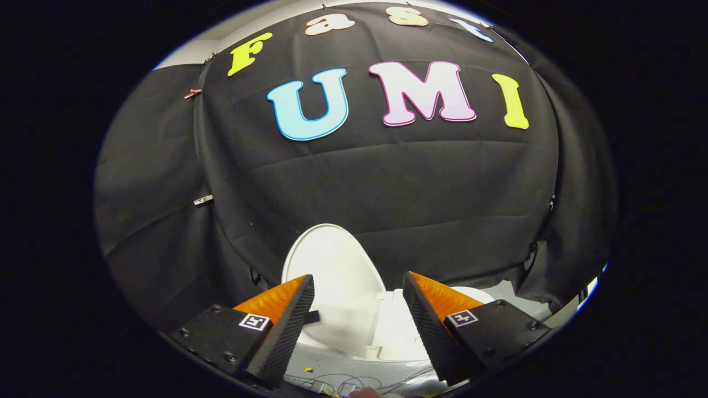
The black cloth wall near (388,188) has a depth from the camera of 700 mm.
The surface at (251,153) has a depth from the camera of 689 mm.
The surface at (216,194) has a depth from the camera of 743 mm.
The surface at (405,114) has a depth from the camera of 564 mm.
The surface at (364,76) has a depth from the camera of 509 mm.
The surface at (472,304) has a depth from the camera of 82 mm.
